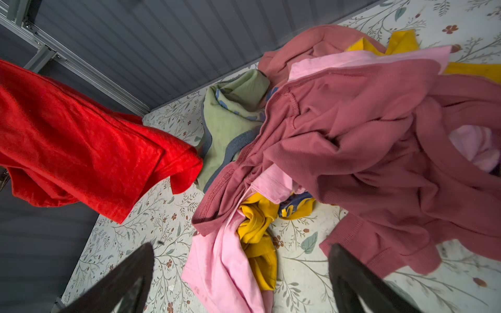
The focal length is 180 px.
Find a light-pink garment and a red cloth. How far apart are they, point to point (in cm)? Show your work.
Light-pink garment: at (357, 58), depth ≈ 24.5 cm
Red cloth: at (82, 152), depth ≈ 23.3 cm
Offset in the image plane ≈ 39.2 cm
Depth offset = 24.5 - 23.3 = 1.2 cm
Total distance = √(offset in the image plane² + depth offset²) = √(39.2² + 1.2²) = 39.2 cm
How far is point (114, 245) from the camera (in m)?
0.534
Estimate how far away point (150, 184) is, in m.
0.274
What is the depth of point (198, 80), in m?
0.692
